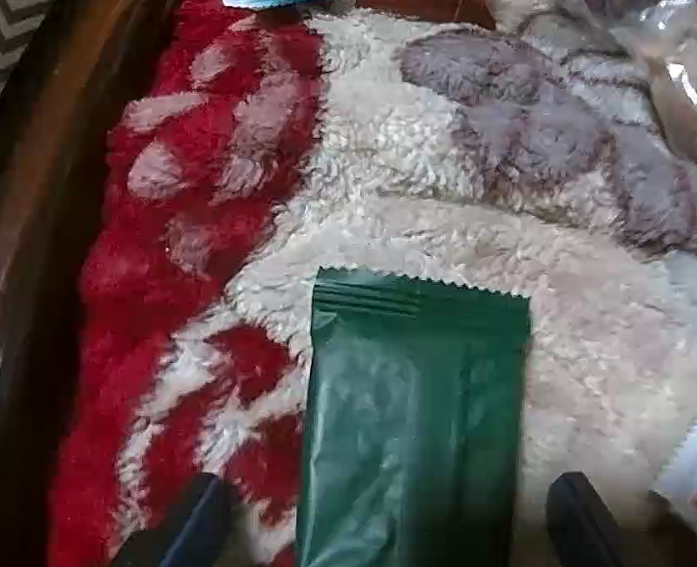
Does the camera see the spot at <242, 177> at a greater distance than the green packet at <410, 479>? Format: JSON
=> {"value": true}
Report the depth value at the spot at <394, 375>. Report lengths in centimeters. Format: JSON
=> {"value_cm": 11.2}
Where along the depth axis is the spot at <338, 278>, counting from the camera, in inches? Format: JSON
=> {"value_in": 4.8}
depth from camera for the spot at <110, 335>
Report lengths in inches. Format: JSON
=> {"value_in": 5.3}
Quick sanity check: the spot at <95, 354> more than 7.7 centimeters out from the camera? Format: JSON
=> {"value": true}
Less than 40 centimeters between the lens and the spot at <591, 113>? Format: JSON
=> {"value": true}
